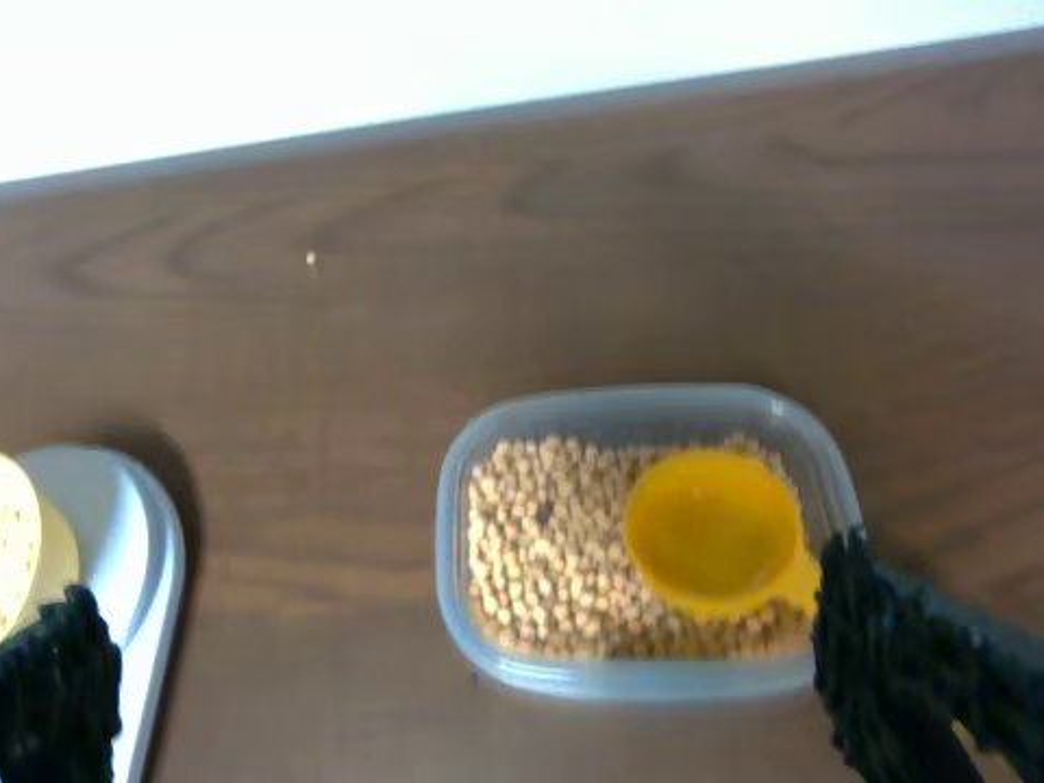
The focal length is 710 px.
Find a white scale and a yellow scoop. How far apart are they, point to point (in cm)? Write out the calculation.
White scale: at (101, 488), depth ≈ 36.5 cm
Yellow scoop: at (714, 525), depth ≈ 28.3 cm
Difference in the image plane ≈ 28.6 cm
Depth difference = 36.5 - 28.3 = 8.2 cm
Distance = √(difference in the image plane² + depth difference²) = √(28.6² + 8.2²) = 29.8 cm
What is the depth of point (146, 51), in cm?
47.2
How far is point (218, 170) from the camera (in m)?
0.53
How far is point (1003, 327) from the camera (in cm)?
36.1
